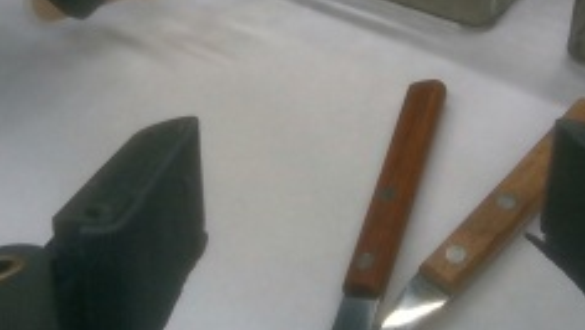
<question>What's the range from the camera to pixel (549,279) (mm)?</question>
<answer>About 170 mm.</answer>
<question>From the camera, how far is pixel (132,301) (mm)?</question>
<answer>Around 72 mm.</answer>
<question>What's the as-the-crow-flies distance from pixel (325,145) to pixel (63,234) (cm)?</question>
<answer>approx 16.5 cm</answer>
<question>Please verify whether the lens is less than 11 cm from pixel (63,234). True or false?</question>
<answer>True</answer>
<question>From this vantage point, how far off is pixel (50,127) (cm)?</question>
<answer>27.7 cm, roughly.</answer>
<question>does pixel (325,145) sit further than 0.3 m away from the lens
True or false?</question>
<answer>False</answer>
